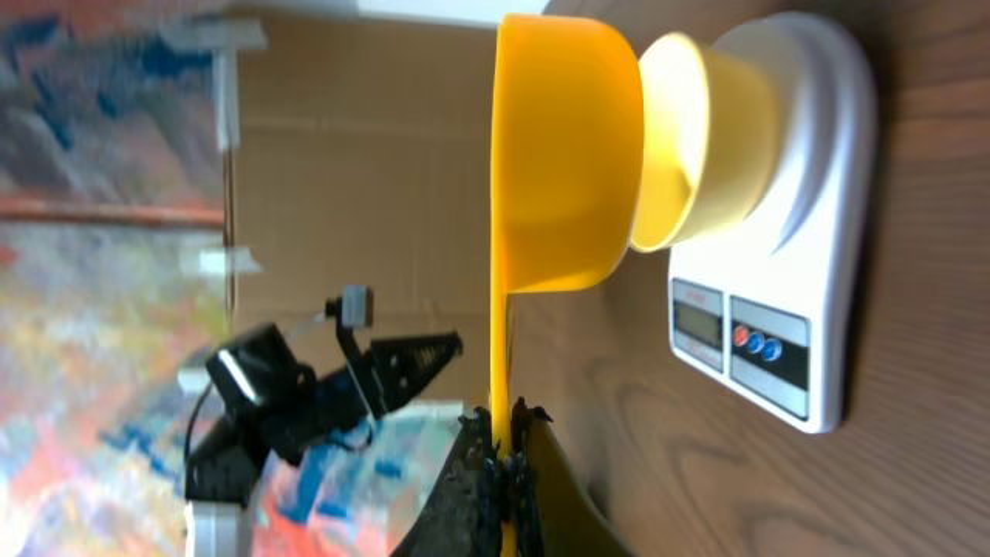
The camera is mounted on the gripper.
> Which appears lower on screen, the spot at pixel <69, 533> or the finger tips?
the spot at pixel <69, 533>
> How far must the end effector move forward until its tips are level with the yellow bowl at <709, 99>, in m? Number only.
0.171
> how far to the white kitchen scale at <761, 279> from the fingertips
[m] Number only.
0.242
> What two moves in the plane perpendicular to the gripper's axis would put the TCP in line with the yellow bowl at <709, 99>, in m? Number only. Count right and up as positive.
[0.100, 0.049]
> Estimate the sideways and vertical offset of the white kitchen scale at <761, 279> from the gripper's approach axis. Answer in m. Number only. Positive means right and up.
[0.151, -0.047]
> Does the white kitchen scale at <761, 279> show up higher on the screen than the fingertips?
yes
